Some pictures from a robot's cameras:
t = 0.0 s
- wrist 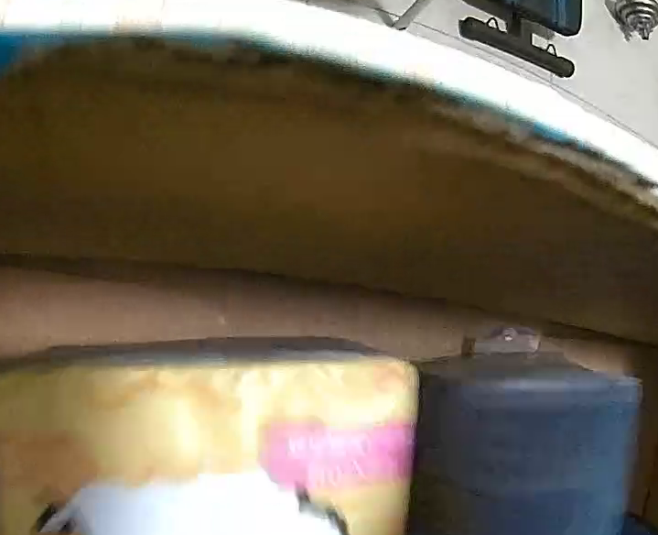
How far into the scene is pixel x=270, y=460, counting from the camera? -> approx. 80 millimeters
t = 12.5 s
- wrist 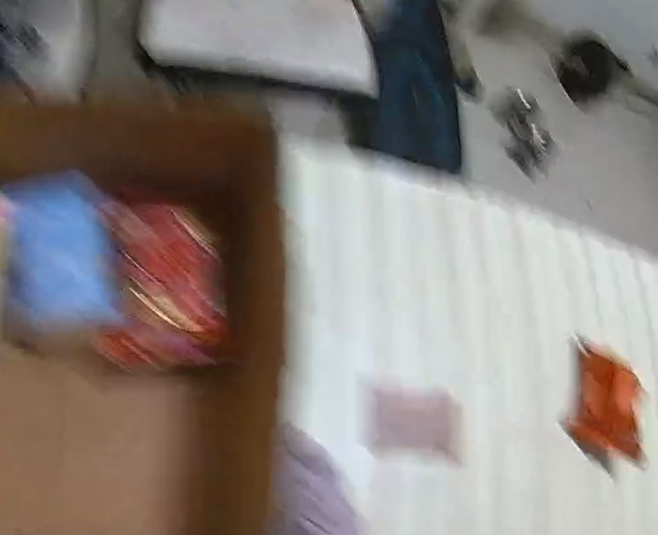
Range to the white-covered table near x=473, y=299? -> approx. 453 millimeters
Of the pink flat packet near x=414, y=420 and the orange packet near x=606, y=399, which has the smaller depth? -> the pink flat packet
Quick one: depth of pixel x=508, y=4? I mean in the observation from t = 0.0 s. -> approx. 1078 millimeters
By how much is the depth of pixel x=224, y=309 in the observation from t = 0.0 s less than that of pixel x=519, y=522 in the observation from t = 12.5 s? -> 230 millimeters
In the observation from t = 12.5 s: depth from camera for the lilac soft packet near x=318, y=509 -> approx. 327 millimeters
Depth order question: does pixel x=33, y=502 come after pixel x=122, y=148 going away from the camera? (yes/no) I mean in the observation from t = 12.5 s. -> no
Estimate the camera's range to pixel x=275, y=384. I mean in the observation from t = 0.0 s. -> approx. 78 millimeters
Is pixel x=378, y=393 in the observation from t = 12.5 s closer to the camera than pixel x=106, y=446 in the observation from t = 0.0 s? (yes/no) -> no
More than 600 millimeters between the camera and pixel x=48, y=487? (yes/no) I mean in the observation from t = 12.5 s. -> no
